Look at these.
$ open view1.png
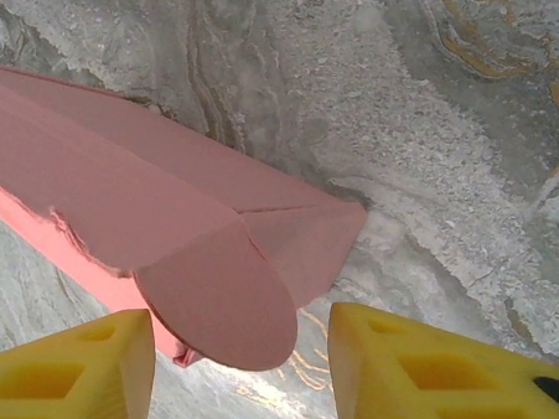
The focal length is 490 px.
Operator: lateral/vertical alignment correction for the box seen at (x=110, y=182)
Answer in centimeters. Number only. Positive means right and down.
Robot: (-3.2, -1.1)
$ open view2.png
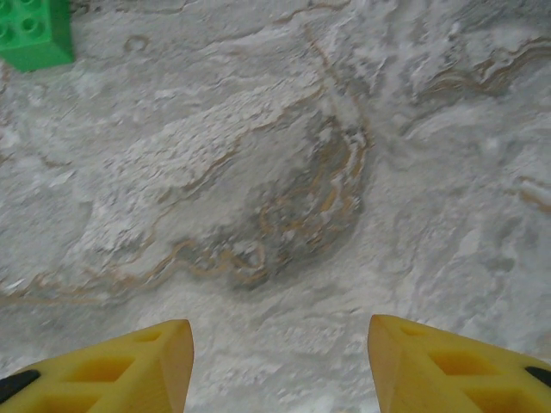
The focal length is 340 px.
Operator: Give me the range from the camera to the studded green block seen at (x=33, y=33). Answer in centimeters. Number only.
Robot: 17.0
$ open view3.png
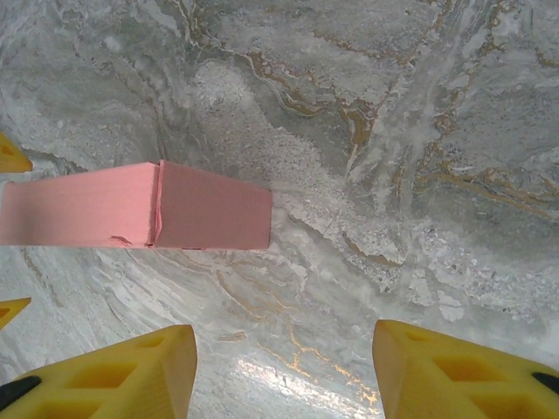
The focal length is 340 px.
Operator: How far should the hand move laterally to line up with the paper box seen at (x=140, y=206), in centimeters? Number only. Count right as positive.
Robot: -6.6
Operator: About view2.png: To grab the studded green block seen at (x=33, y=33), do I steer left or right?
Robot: left
